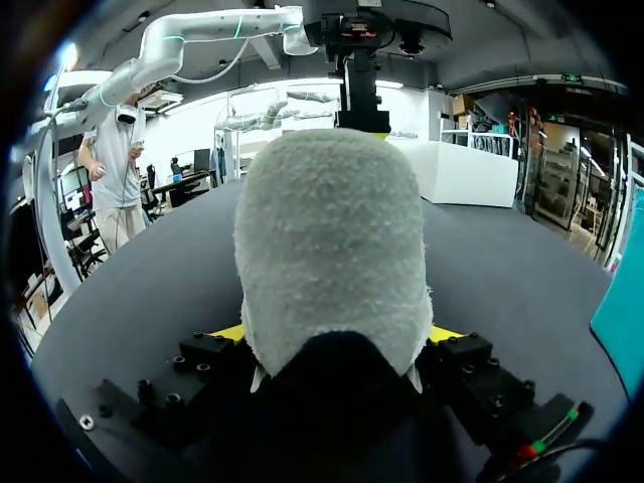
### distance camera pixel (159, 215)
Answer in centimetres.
about 307.7 cm

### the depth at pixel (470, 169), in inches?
about 15.7 in

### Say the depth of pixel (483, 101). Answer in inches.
about 84.8 in

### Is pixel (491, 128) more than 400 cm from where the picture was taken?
no

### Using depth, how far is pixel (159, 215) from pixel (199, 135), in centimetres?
about 212.8 cm

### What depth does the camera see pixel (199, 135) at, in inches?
about 145.1 in

